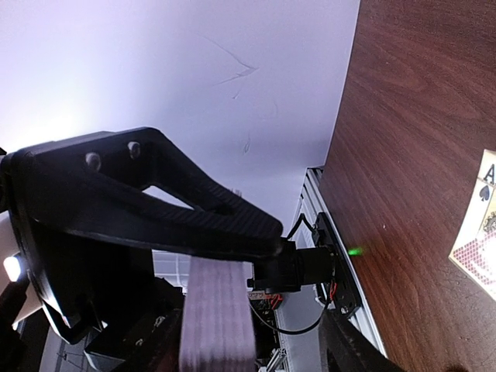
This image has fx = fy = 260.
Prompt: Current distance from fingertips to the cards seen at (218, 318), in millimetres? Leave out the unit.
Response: 50

